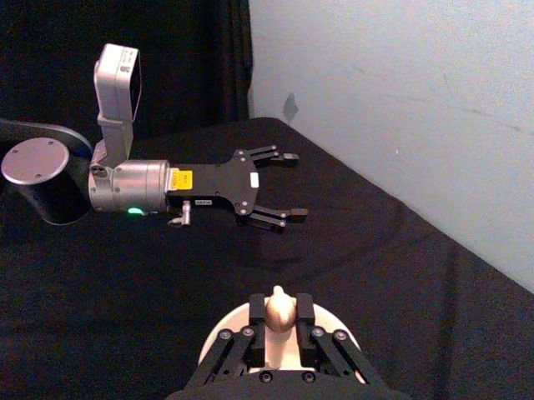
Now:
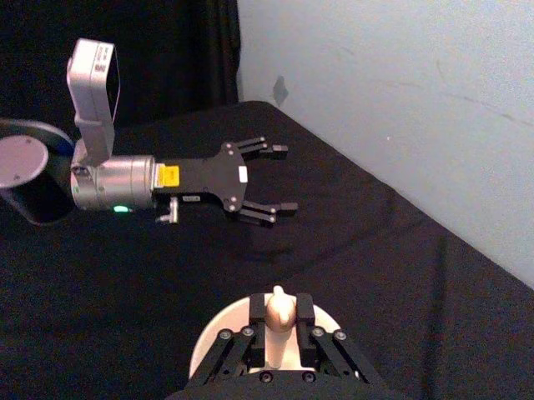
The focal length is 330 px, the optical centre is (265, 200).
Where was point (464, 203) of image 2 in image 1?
[473, 215]
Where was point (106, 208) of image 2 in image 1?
[120, 210]
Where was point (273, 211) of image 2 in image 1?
[283, 216]
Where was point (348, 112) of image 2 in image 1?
[357, 127]
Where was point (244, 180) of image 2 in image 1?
[256, 185]
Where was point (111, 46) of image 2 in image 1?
[135, 50]
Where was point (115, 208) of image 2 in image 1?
[129, 210]
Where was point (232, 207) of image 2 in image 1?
[243, 211]
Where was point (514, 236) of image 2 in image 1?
[525, 247]
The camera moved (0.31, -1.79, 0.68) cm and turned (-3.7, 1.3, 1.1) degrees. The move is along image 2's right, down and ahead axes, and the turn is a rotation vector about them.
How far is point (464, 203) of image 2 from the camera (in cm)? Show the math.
In image 1: (473, 215)
Lens distortion: small
With the camera's turn undone = (473, 215) rotated by (3.7, -1.3, -1.1) degrees = (463, 190)
Disparity in y = 190 - 203 = -13 px
Pixels from centre = 190 - 200 = -10 px
Depth = (focal length * move down - pixels from centre * move ahead) / disparity = (330 * (-1.79) - (-10) * 0.68) / (-13) = (-590.7 - (-6.8)) / (-13) = -583.9 / (-13) = 44.9 cm
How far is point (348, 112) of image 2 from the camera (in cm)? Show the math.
In image 1: (357, 127)
Lens distortion: small
With the camera's turn undone = (357, 127) rotated by (3.7, -1.3, -1.1) degrees = (349, 103)
Disparity in y = 103 - 112 = -9 px, too small to triangulate
Estimated depth: about 58.5 cm
